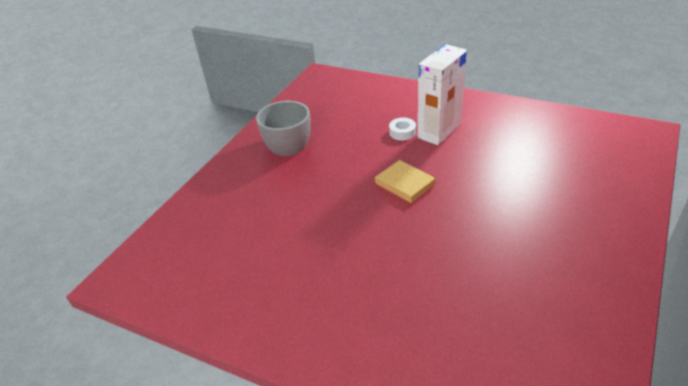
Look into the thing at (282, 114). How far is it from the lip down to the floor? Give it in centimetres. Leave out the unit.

6.9

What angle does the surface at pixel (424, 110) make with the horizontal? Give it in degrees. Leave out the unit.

90

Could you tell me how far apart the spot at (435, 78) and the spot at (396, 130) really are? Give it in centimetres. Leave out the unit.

14.6

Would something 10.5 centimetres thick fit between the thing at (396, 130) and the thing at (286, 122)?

yes

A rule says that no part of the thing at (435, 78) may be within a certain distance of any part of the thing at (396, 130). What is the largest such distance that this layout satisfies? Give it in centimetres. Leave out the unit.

1.0

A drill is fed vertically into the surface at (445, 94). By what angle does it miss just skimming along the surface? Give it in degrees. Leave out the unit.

0

